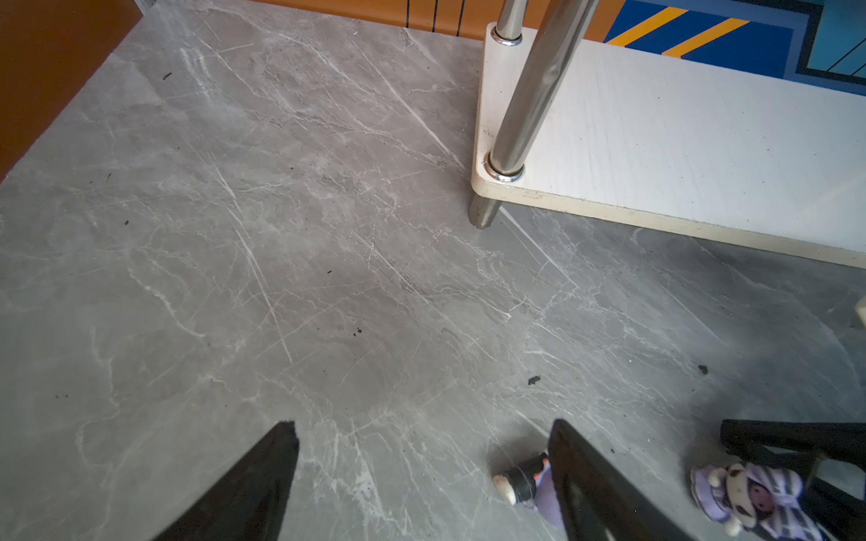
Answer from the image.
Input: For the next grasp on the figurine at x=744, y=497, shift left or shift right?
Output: right
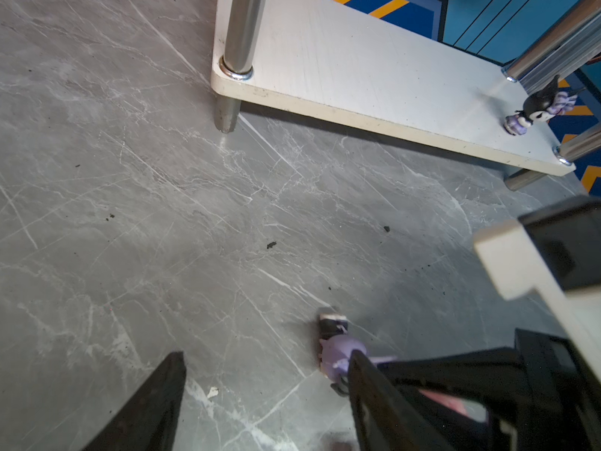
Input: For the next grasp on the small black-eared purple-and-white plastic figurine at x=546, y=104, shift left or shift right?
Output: right
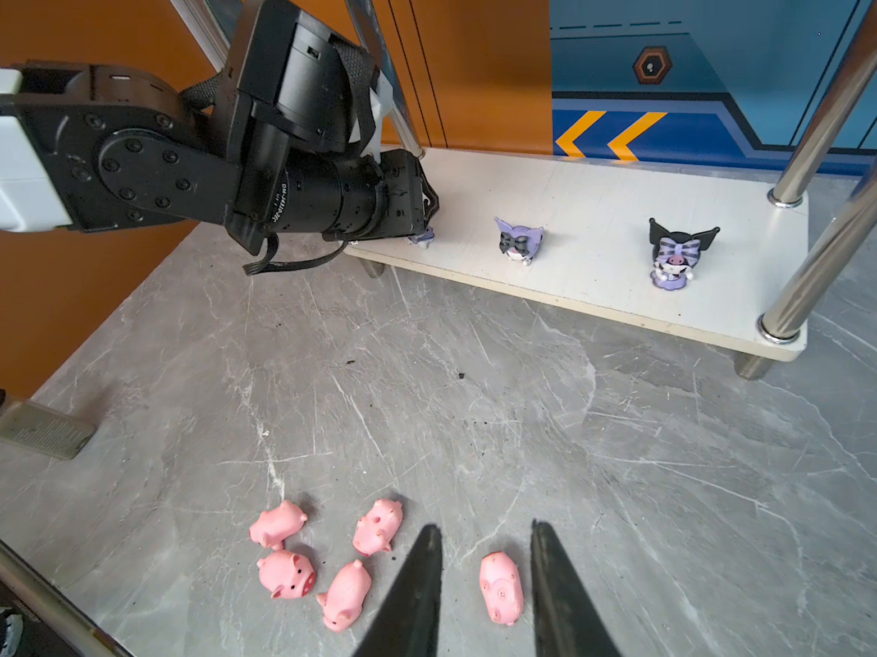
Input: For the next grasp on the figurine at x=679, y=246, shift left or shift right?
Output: right
